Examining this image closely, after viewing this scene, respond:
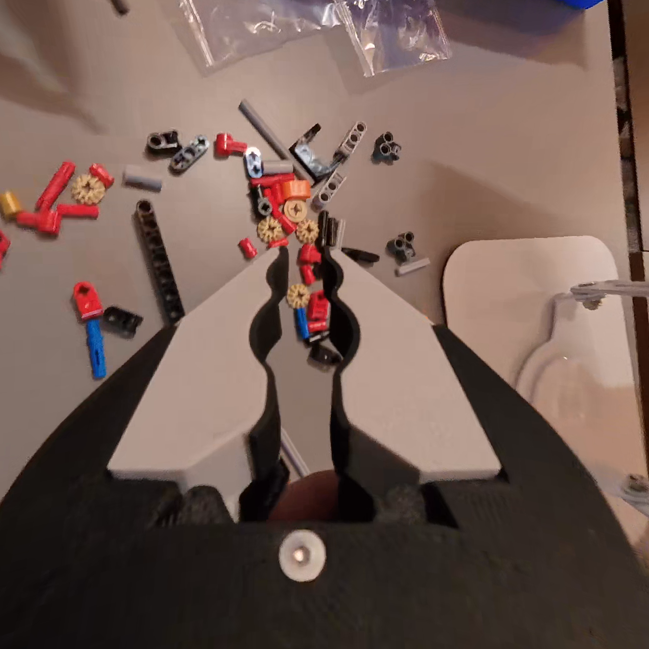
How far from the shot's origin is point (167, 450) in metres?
0.07

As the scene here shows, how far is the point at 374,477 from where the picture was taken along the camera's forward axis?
75mm

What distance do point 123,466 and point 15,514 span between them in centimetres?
1.5

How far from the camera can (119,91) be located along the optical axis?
0.17 m

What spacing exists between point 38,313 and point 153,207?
6.6cm

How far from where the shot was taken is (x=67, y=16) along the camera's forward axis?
156 mm

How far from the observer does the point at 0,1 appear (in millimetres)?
145

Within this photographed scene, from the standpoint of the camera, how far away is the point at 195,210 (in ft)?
0.60

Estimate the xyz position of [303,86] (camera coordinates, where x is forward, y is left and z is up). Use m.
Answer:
(0.204, 0.013, 0.135)

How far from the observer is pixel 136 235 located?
0.562ft

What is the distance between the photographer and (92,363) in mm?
162

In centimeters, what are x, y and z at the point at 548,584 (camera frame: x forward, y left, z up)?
(5.5, -2.8, -3.3)

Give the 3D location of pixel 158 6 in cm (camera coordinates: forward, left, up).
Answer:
(17.1, 8.3, 15.7)

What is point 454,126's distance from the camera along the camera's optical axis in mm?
249

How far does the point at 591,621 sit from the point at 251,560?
0.134 feet
